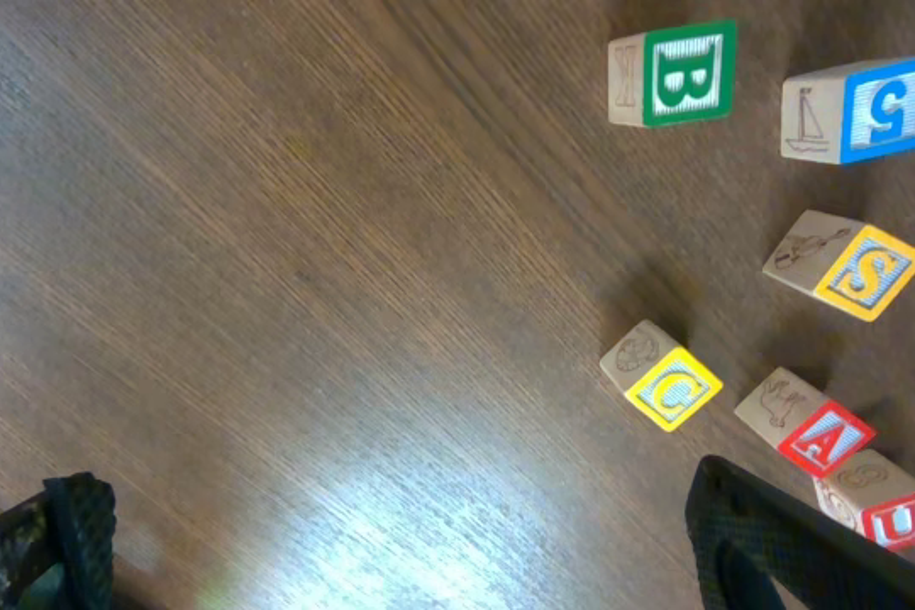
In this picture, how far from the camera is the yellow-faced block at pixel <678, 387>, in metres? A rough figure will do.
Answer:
Its depth is about 0.22 metres.
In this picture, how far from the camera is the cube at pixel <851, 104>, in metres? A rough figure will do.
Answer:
Its depth is about 0.18 metres.
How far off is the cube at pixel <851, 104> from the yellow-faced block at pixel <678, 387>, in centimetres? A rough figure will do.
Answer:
The distance is about 12 centimetres.
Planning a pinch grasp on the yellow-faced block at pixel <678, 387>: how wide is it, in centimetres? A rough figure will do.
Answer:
Something like 3 centimetres.
